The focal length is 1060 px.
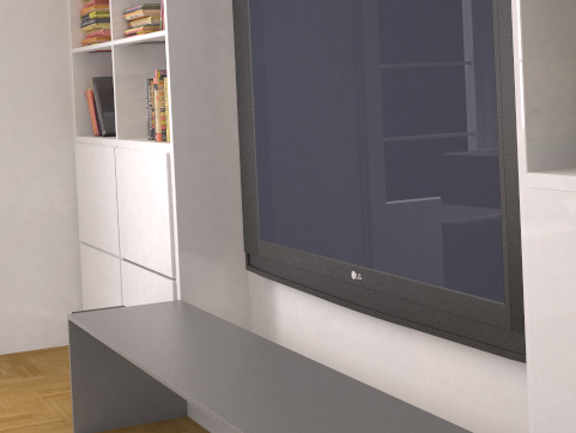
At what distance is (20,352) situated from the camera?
16.8 ft

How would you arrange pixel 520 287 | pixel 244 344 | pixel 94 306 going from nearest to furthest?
pixel 520 287
pixel 244 344
pixel 94 306

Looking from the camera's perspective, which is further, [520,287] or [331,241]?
[331,241]

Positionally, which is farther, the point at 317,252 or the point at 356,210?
the point at 317,252

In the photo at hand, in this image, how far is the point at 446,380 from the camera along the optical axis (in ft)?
9.85

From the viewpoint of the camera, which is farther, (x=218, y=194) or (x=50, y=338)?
(x=50, y=338)

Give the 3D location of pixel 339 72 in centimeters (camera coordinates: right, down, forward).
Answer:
(15, -43, 319)

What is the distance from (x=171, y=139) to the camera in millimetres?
3945

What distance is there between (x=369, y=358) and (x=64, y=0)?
2.61m

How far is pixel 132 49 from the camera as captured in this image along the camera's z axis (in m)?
4.53

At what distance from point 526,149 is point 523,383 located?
2.54ft

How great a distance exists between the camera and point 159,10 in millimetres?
4308

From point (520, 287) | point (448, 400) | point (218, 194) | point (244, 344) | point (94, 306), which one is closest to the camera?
point (520, 287)

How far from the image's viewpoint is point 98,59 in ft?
16.9

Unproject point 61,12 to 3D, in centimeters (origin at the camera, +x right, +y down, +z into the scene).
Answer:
(-110, -99, 505)

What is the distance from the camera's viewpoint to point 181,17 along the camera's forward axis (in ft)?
12.8

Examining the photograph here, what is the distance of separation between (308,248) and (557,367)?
4.74ft

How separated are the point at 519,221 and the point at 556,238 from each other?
0.44m

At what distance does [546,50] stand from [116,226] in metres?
2.78

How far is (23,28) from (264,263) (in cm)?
196

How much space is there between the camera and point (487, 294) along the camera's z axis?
2.66m

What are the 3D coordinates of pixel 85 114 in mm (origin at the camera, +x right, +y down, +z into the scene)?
(-993, -497, 5139)

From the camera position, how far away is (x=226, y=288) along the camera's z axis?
4089 mm
